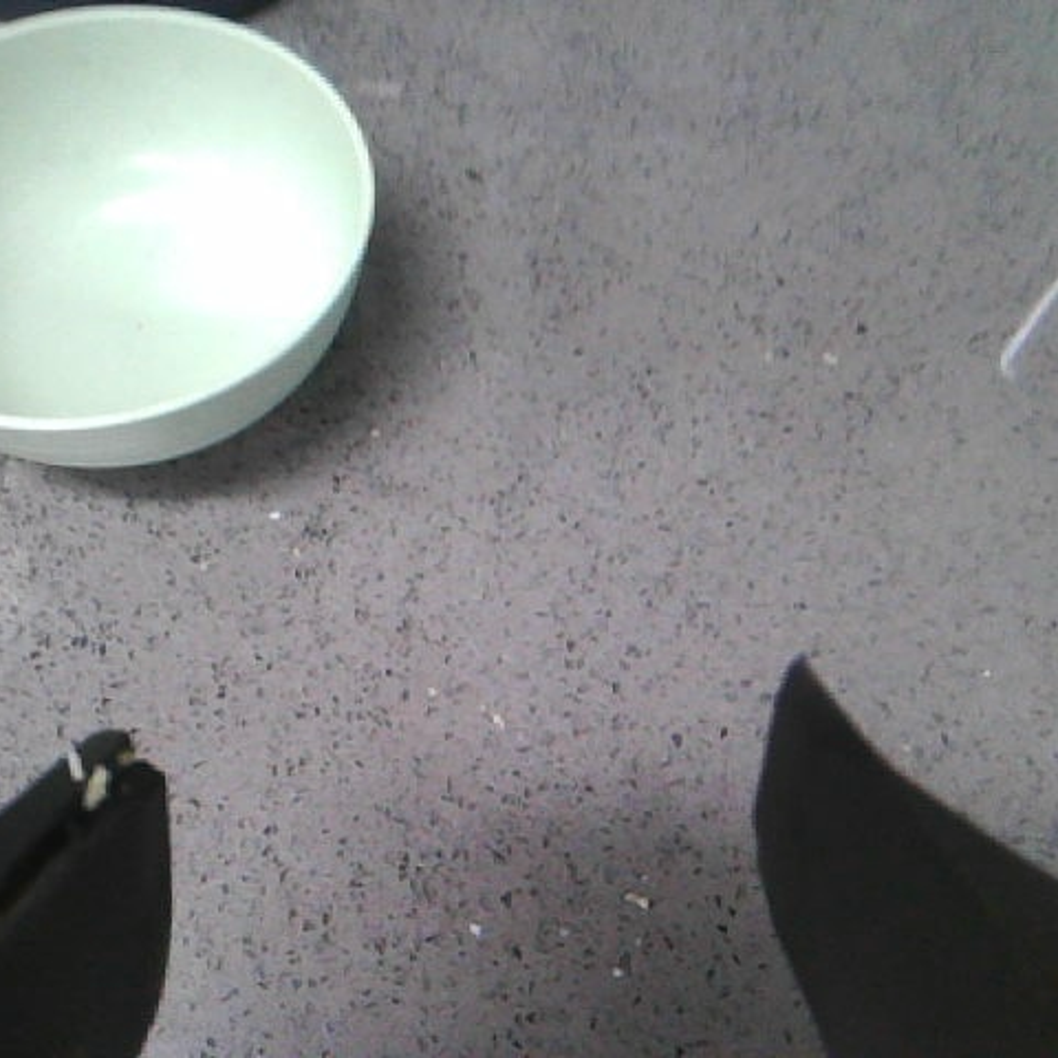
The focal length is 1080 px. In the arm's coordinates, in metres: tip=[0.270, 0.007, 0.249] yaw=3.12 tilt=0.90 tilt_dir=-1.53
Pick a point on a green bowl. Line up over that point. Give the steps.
Green bowl: at (84, 232)
Where the gripper would land: (510, 966)
Gap right in the image: about -0.111 m
Gap up in the image: about 0.202 m
Image right, in the arm's axes = (cos(yaw), sin(yaw)) = (cos(3.12), sin(3.12)) = (-1.000, 0.022)
Image up, in the arm's axes = (-sin(yaw), cos(yaw)) = (-0.022, -1.000)
Move = gap right * image right + gap up * image up = -0.111 * (-1.000, 0.022) + 0.202 * (-0.022, -1.000) = (0.107, -0.204) m
Target = tip + move = (0.270, 0.007) + (0.107, -0.204) = (0.377, -0.197) m
Distance to move = sqrt(0.107^2 + (-0.204)^2) = 0.230 m
Lined up before the move (within 0.02 m)? 0.230 >= 0.02, so no
